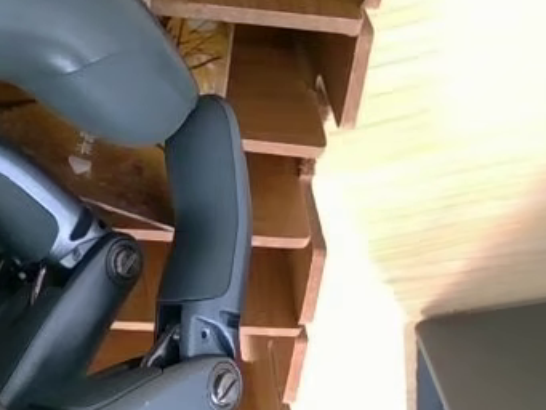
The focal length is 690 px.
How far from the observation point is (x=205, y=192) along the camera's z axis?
0.489 feet

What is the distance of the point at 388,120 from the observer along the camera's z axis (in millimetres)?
275

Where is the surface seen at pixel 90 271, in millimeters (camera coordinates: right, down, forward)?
(-40, 14, 145)

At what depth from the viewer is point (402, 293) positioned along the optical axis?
356mm

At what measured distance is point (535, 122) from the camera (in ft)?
0.935

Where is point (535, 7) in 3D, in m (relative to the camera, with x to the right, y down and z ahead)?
(0.086, -0.066, 0.248)

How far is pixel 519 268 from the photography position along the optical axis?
0.350 m

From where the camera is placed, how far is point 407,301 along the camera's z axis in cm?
36.1

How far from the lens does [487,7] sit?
246mm

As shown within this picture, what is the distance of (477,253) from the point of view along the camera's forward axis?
339 millimetres

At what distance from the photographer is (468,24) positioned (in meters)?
0.249

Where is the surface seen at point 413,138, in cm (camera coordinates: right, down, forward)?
(5.4, -2.6, 28.3)
